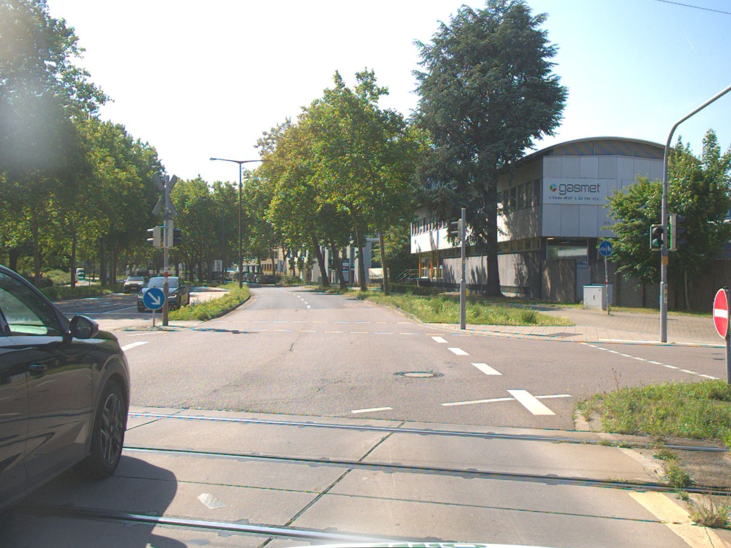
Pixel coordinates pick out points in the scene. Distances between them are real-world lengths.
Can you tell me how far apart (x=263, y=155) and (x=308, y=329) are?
50.8 m

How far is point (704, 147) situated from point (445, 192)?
15.1 metres

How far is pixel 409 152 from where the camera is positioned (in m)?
42.2

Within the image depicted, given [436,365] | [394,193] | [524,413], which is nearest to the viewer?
[524,413]

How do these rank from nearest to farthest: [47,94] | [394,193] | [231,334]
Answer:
[231,334], [394,193], [47,94]

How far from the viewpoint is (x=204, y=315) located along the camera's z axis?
1012 inches

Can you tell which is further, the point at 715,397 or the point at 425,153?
the point at 425,153

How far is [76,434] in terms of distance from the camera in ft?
16.5

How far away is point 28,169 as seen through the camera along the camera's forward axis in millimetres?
42588

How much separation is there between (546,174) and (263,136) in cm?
2937

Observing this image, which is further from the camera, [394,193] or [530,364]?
[394,193]

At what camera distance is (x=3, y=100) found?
37.3 meters

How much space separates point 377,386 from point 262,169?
6985 cm

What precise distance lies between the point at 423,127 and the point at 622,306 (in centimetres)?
1781

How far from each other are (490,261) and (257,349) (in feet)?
112

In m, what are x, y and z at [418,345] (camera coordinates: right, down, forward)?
(1.17, 1.48, 16.10)

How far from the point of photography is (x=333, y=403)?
8824 millimetres

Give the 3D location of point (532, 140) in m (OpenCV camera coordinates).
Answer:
(9.99, -7.60, 43.68)

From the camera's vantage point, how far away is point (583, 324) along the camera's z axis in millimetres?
23314

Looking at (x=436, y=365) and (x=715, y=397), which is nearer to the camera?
(x=715, y=397)

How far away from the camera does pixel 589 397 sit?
8.78 m

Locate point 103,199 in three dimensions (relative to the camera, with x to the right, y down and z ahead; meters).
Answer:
(-18.92, -5.11, 53.91)

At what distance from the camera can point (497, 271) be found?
47363mm
